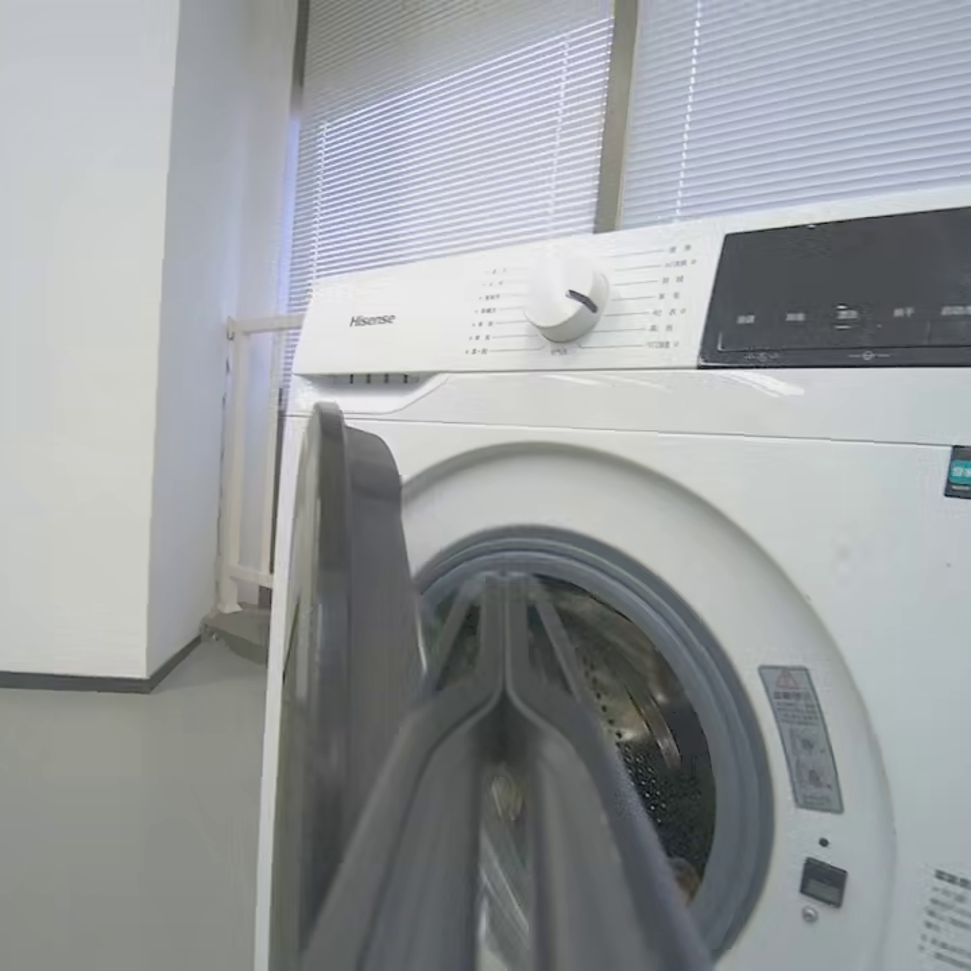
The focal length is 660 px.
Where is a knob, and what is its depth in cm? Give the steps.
Pixel: (567, 285)
Edges: (535, 325), (596, 264)
Size in pixels = sqrt((596 - 535)^2 + (325 - 264)^2) = 86 px
True size ≈ 5.5 cm
Depth = focal length * true size / size in pixels = 660 * 5.5 / 86 = 42.2 cm
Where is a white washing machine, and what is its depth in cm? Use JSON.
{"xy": [770, 422], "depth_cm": 35.3}
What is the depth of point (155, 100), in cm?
141.1
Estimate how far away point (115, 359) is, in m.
1.420
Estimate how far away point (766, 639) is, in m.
0.359
